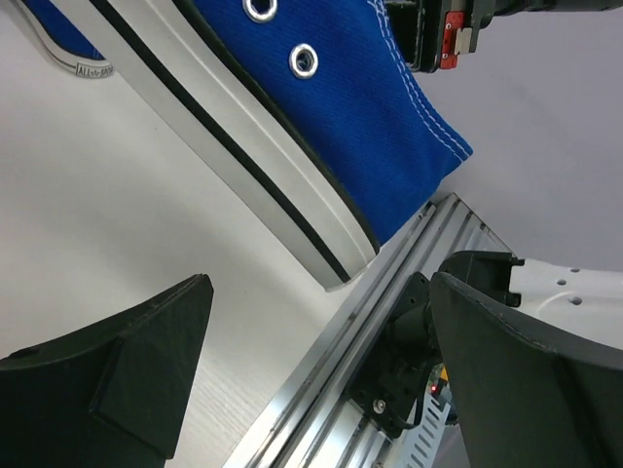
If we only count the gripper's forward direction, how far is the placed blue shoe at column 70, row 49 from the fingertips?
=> 0.292m
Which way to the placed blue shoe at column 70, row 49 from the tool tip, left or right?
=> left
